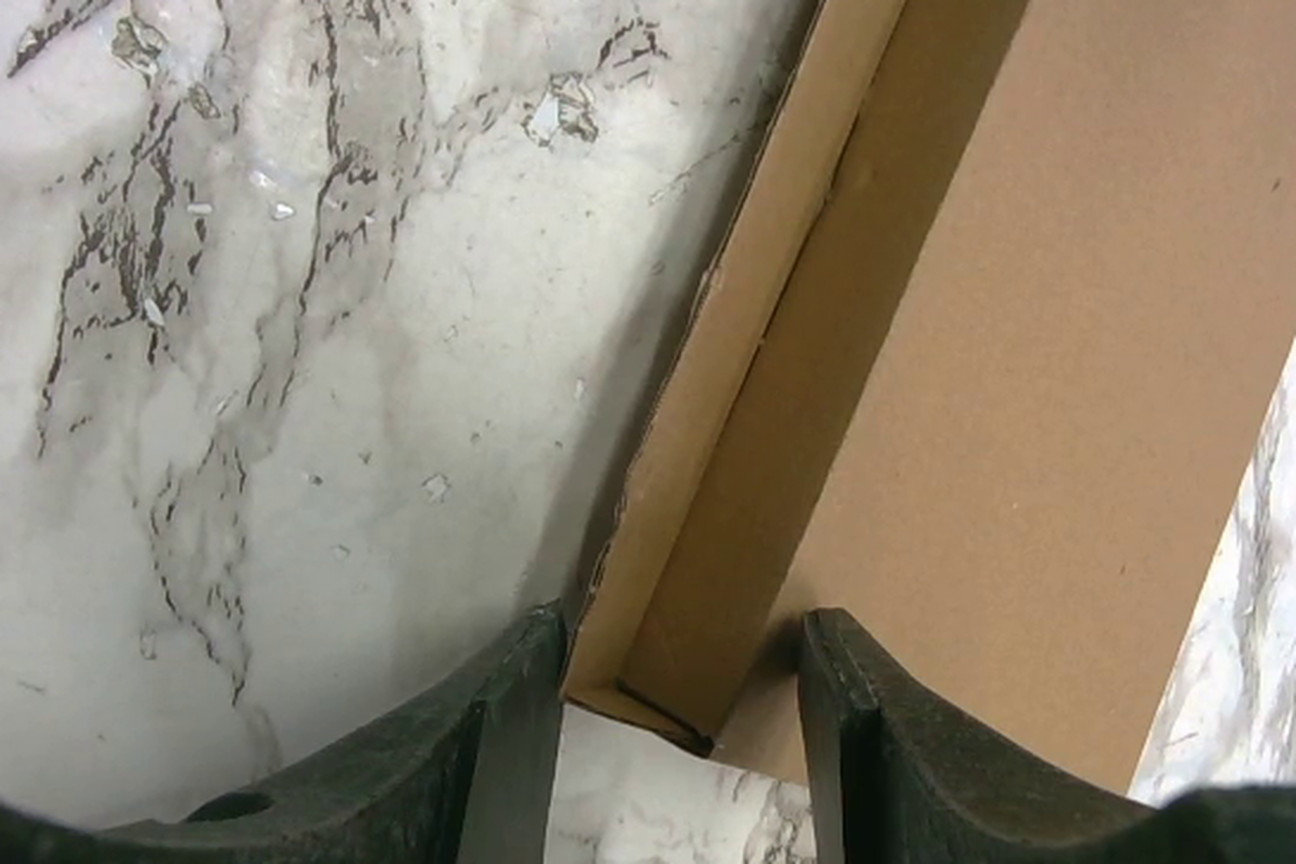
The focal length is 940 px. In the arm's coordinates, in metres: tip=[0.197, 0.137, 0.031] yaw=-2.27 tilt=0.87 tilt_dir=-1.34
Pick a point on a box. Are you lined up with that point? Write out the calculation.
Box: at (969, 388)
Where the gripper would land if lowered vertically: (669, 618)
Error right in the picture: about 0.052 m
Error up in the picture: about 0.036 m
Picture right, in the arm's axes = (cos(yaw), sin(yaw)) = (cos(-2.27), sin(-2.27)) = (-0.644, -0.765)
Picture up, in the arm's axes = (-sin(yaw), cos(yaw)) = (0.765, -0.644)
Move = error right * picture right + error up * picture up = 0.052 * (-0.644, -0.765) + 0.036 * (0.765, -0.644) = (-0.006, -0.063) m
New position = tip + move = (0.197, 0.137) + (-0.006, -0.063) = (0.191, 0.074) m
Distance to move = sqrt((-0.006)^2 + (-0.063)^2) = 0.063 m
Lined up (within 0.02 m)? 0.063 >= 0.02, so no
